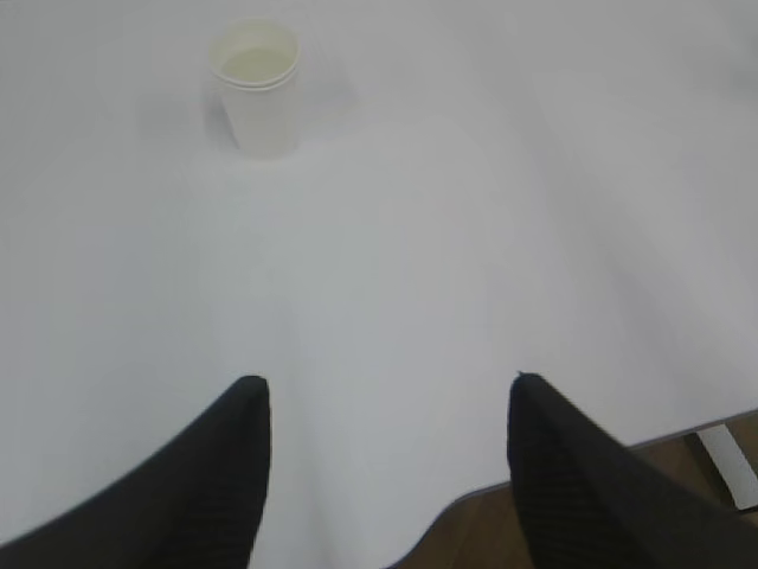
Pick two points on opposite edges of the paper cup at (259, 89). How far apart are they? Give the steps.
True size ≈ 5.1 cm
Edge pixels: (222, 89), (296, 89)
Size in the image = 296 - 222 = 74 px
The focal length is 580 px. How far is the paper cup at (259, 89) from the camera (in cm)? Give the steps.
Distance from the camera = focal length · true size / size in the image = 580 · 5.1 / 74 = 40.0 cm
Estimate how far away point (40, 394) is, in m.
0.36
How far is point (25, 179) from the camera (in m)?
0.45
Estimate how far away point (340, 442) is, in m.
0.35
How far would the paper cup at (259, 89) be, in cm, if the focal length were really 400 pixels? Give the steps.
Distance from the camera = focal length · true size / size in the image = 400 · 5.1 / 74 = 27.6 cm
